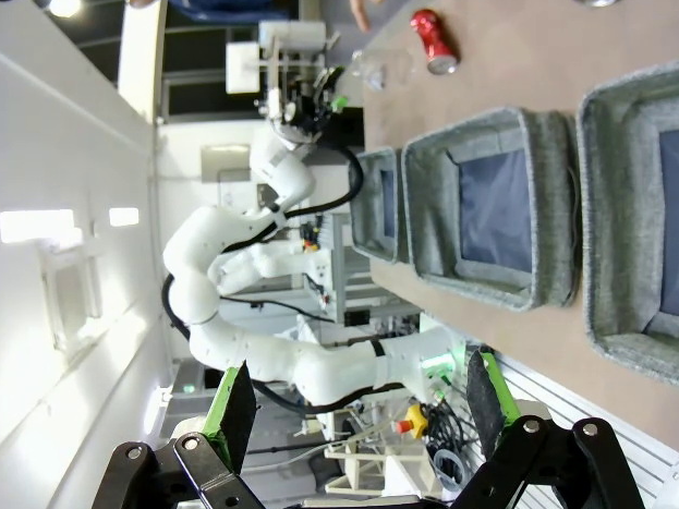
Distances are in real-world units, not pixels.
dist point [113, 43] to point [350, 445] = 19.5 feet
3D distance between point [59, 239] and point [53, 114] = 3.0 feet
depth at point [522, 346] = 1.6 feet
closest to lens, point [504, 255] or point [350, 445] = point [504, 255]
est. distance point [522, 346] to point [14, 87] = 8.9 feet
